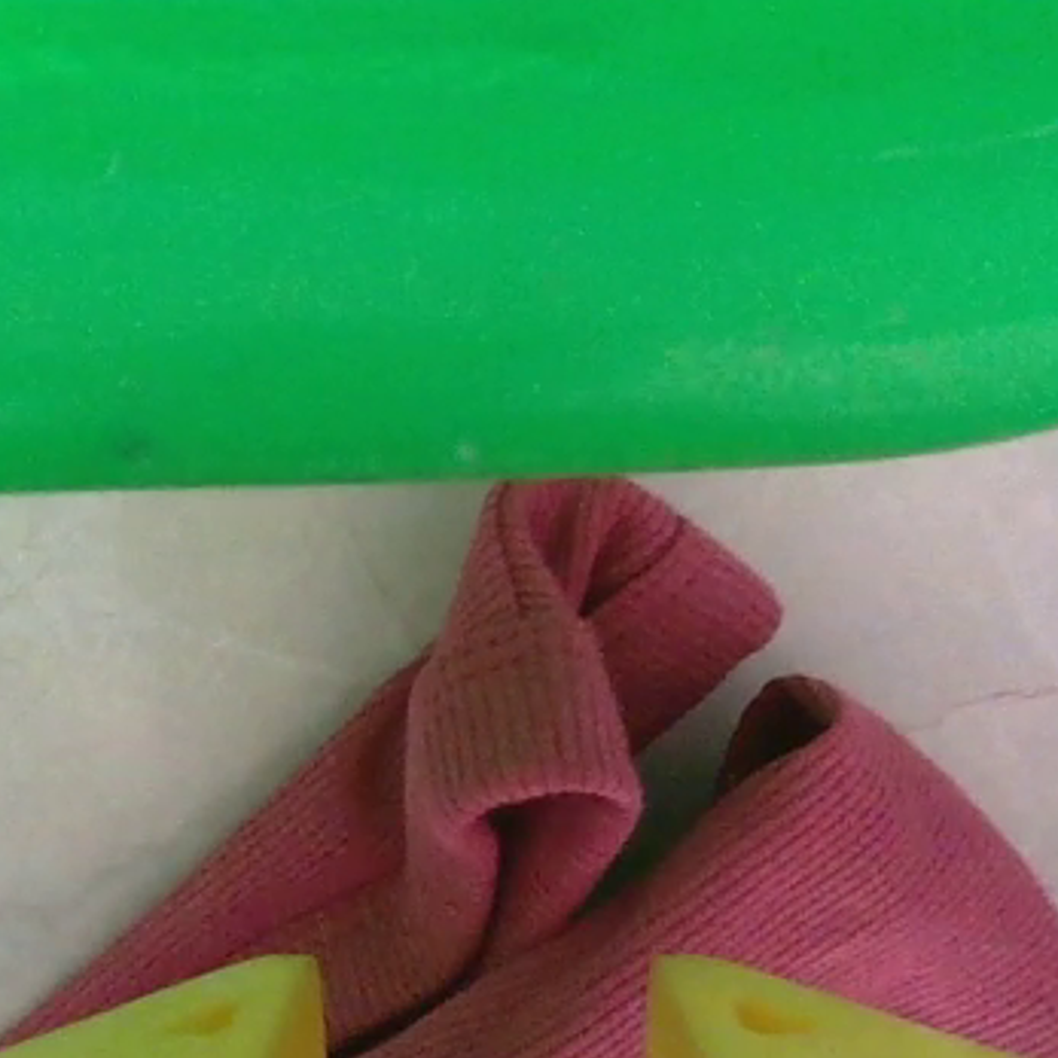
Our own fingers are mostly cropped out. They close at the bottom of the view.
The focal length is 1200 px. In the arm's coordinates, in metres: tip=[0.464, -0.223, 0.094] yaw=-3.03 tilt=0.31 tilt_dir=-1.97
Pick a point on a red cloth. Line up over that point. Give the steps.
Red cloth: at (556, 718)
Going straight down, the gripper lands at: (432, 843)
Gap right in the image: about 0.012 m
Gap up in the image: about 0.015 m
Image right, in the arm's axes = (cos(yaw), sin(yaw)) = (cos(-3.03), sin(-3.03)) = (-0.994, -0.111)
Image up, in the arm's axes = (-sin(yaw), cos(yaw)) = (0.111, -0.994)
Move = gap right * image right + gap up * image up = 0.012 * (-0.994, -0.111) + 0.015 * (0.111, -0.994) = (-0.010, -0.016) m
Target = tip + move = (0.464, -0.223) + (-0.010, -0.016) = (0.454, -0.239) m
Distance to move = sqrt((-0.010)^2 + (-0.016)^2) = 0.019 m
Lined up before moving (within 0.02 m)? 0.019 < 0.02, so yes
